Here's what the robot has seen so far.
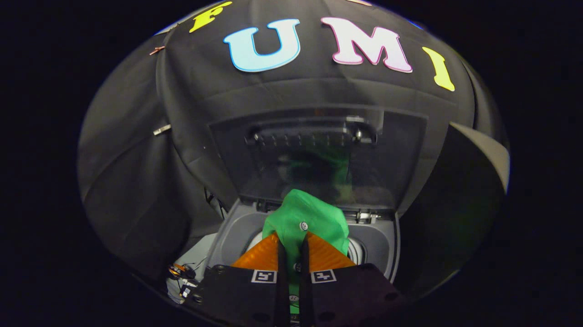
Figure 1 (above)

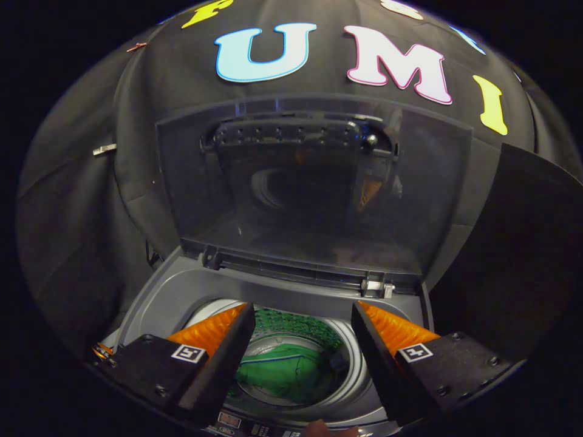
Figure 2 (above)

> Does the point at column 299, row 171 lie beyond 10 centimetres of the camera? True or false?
True
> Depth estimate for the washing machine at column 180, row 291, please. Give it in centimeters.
Approx. 24.7 centimetres
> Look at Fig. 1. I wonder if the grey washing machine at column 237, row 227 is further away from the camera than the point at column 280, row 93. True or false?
False
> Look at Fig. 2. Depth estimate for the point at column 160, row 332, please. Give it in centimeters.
Approx. 18.6 centimetres
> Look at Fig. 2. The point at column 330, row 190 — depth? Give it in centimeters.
Approx. 19.4 centimetres
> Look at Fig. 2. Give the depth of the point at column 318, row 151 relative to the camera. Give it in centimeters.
Approx. 17.1 centimetres
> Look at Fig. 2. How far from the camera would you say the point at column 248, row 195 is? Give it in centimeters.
Approx. 21.8 centimetres
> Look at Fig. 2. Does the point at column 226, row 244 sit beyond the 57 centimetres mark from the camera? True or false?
False
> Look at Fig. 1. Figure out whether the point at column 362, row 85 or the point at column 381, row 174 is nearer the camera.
The point at column 381, row 174
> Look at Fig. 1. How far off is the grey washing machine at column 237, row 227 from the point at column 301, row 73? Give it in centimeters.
Approx. 60.8 centimetres
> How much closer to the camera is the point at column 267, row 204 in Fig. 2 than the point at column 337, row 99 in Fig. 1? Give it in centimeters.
27.9 centimetres
